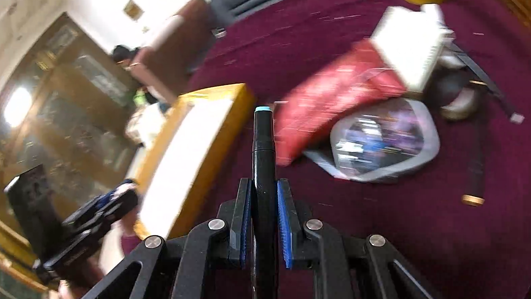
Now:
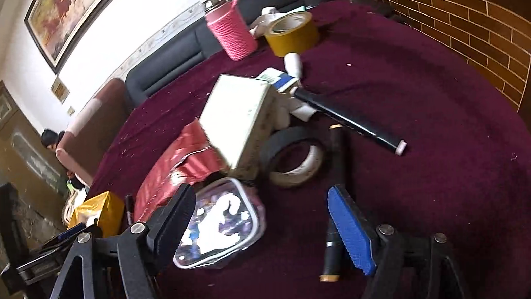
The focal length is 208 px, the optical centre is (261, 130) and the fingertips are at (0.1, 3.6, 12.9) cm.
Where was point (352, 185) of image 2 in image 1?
[486, 136]
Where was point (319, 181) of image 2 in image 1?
[468, 123]
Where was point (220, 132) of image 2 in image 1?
[397, 55]
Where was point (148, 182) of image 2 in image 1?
[306, 88]
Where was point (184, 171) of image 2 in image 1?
[367, 83]
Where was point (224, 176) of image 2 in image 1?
[401, 96]
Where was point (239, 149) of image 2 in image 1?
[419, 75]
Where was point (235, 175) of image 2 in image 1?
[410, 98]
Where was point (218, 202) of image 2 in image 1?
[396, 118]
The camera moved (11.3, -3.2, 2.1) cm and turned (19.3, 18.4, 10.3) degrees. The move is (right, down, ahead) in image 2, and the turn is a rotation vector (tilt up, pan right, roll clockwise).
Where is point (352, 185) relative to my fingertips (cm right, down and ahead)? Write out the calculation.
In image 1: (486, 136)
Lens distortion: too large to triangulate
Depth: about 16.5 cm
Right of the camera: about 8.0 cm
Down from the camera: about 4.8 cm
Offset = (right, down, depth) - fingertips = (8.0, 4.8, 16.5) - (0.1, 3.6, 12.9) = (7.9, 1.2, 3.6) cm
Between the fingers? no
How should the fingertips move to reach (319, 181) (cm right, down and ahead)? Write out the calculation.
In image 1: (468, 123)
Lens distortion: too large to triangulate
Depth: about 18.4 cm
Right of the camera: about 5.4 cm
Down from the camera: about 4.7 cm
Offset = (right, down, depth) - fingertips = (5.4, 4.7, 18.4) - (0.1, 3.6, 12.9) = (5.3, 1.1, 5.5) cm
Between the fingers? no
